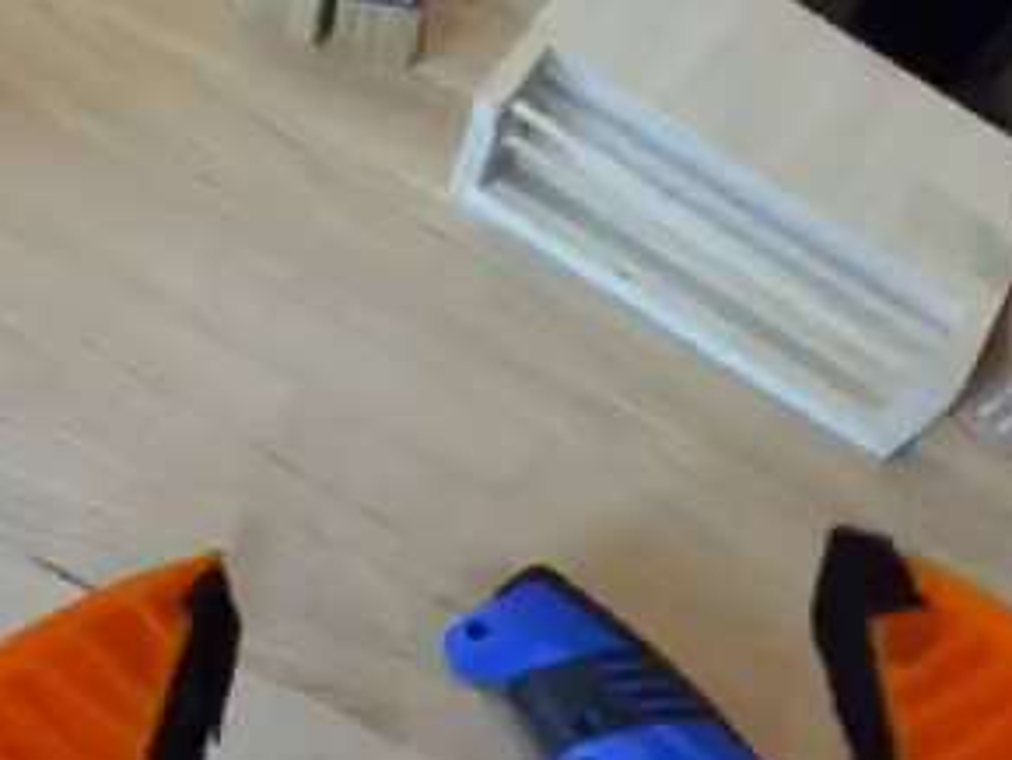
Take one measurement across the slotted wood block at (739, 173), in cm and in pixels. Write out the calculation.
Physical size ≈ 18.4 cm
Edges: (522, 40), (994, 329)
Size in pixels = √((994 - 522)² + (329 - 40)²) = 553 px
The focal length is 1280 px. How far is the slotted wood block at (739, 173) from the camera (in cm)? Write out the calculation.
Depth = focal length × physical size / size in pixels = 1280 × 18.4 / 553 = 42.6 cm
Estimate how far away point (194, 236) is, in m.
0.43
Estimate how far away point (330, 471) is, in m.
0.41
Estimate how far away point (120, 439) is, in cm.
40.2
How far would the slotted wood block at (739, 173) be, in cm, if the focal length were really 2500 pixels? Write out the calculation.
Depth = focal length × physical size / size in pixels = 2500 × 18.4 / 553 = 83.2 cm
